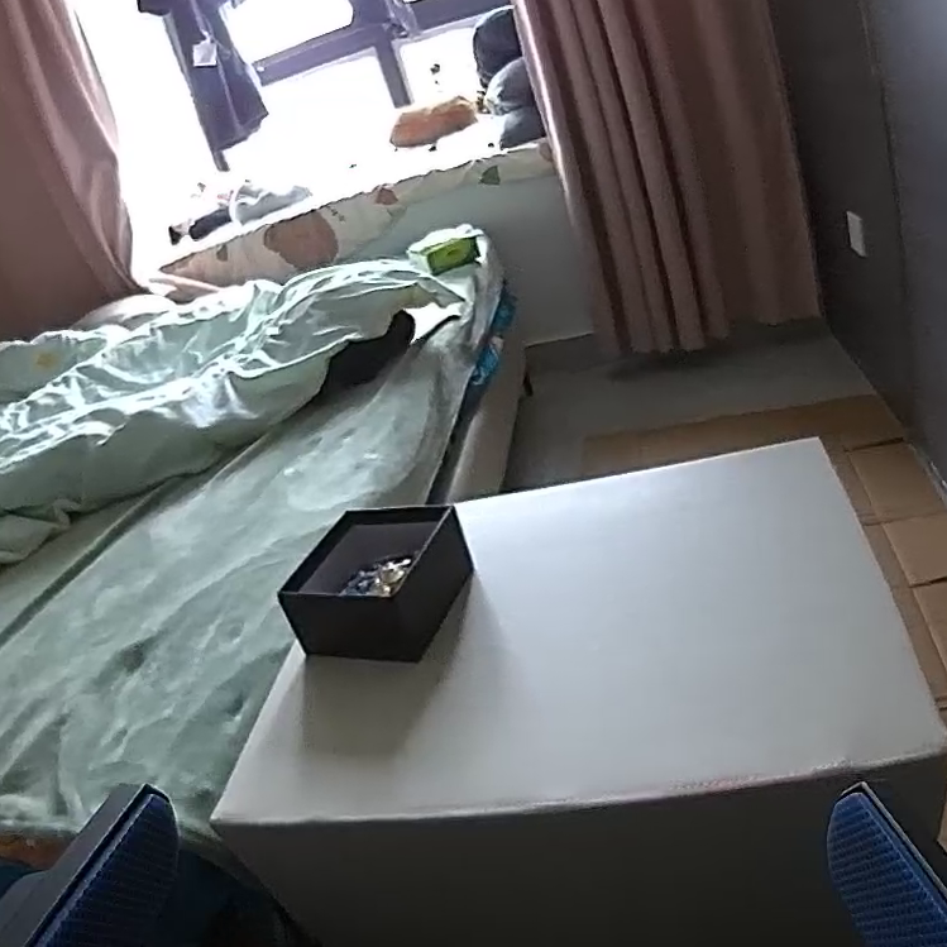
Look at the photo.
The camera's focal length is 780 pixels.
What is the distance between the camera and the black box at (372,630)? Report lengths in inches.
20.6 inches

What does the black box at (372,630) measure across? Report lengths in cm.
13.8 centimeters

